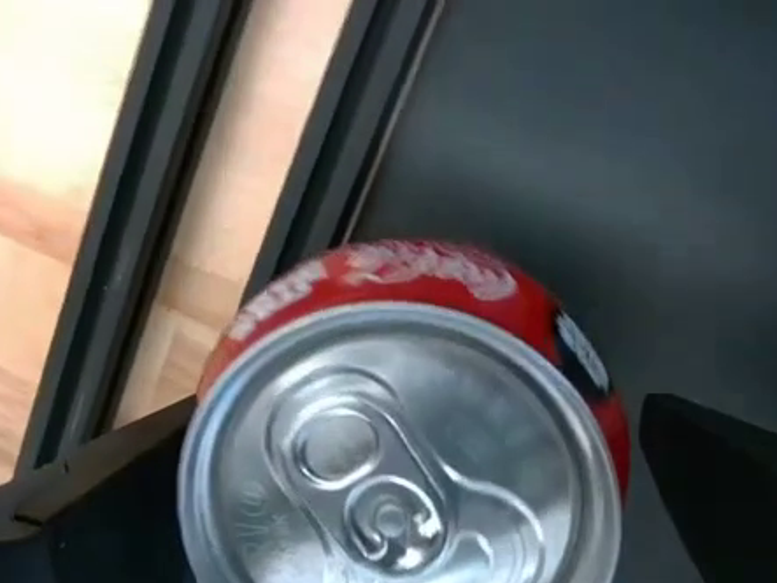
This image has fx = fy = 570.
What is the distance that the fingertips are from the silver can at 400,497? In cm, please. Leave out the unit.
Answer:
3.9
